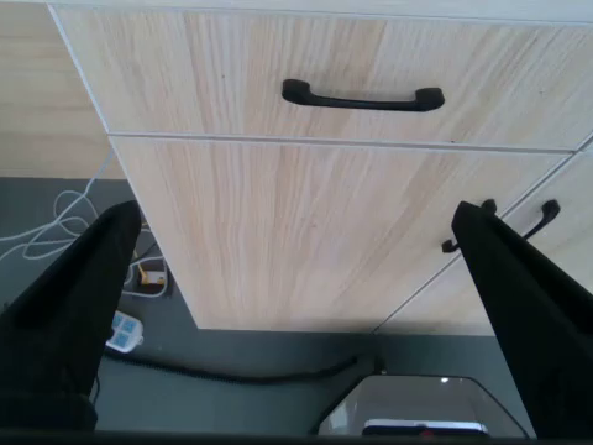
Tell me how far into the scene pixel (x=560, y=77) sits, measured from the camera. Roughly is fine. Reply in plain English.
It's 33cm away.

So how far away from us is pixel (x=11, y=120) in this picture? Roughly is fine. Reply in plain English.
Somewhere near 94cm.

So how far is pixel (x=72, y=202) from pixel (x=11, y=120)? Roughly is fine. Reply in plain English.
My estimate is 25cm.

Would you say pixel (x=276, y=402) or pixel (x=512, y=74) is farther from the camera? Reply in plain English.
Pixel (x=276, y=402) is the farther one.

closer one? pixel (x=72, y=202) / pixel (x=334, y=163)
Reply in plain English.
Pixel (x=334, y=163) is closer to the camera.

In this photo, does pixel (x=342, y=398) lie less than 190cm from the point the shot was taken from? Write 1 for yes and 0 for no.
1

